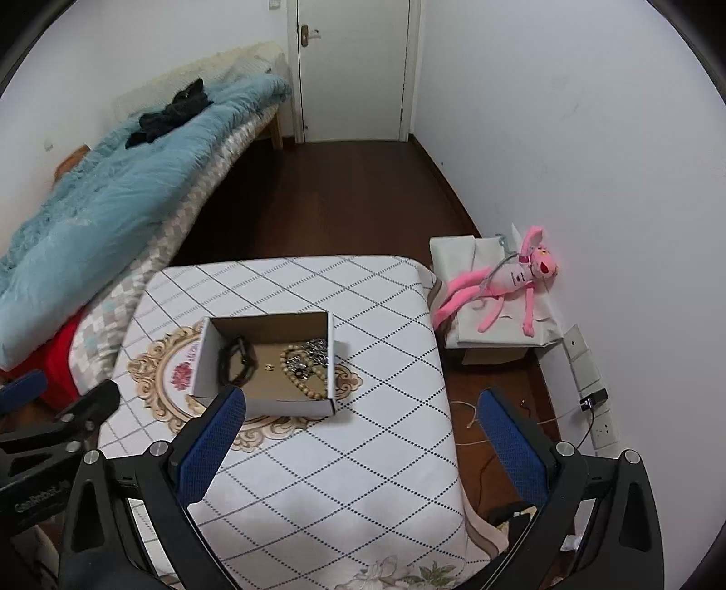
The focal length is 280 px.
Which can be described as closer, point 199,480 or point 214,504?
point 199,480

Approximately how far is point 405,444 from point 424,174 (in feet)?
5.630

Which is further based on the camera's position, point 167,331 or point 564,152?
point 564,152

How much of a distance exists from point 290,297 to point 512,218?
841 mm

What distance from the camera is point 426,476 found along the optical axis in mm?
296

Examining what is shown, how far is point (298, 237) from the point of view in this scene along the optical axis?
1229 millimetres

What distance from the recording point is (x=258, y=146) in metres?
1.902

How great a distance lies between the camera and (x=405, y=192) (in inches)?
58.55

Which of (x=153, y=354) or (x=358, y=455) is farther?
(x=153, y=354)

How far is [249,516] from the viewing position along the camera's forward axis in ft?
0.837

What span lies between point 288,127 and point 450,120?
1295 mm

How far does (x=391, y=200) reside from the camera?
143.1 centimetres

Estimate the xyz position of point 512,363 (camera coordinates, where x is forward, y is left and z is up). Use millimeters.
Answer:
(857, -522, -193)

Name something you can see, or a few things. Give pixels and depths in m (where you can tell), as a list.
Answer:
- wooden bead bracelet [308,377]
- pink plush toy [503,282]: 0.752 m
- small table [345,472]: 0.300 m
- black bracelet [236,360]
- open white cardboard box [290,407]: 0.303 m

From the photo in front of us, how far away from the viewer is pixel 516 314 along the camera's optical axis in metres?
0.752

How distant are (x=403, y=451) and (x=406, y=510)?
0.260 ft

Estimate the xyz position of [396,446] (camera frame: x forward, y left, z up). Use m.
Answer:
(0.322, -0.044, -0.174)

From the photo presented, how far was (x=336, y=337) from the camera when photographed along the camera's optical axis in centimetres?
41.7
